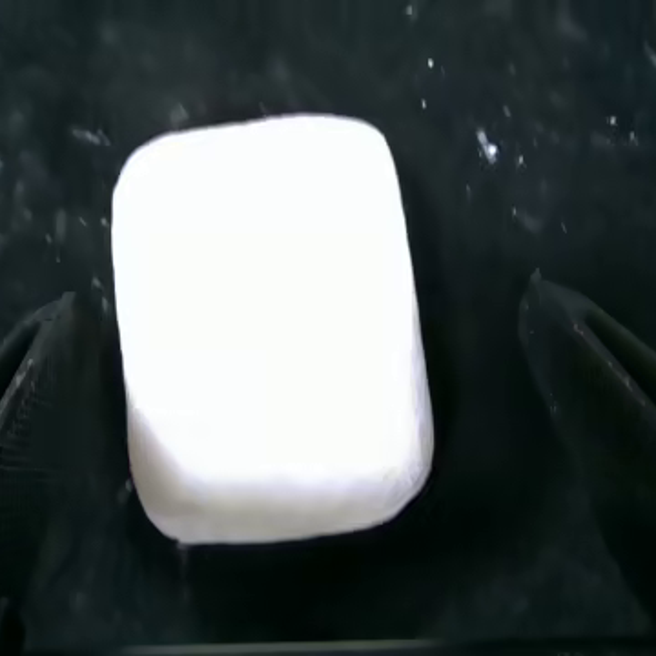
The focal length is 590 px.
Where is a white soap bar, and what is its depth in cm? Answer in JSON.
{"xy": [276, 383], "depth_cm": 11.7}
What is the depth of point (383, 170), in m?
0.121
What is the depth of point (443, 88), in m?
0.147
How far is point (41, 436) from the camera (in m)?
0.092
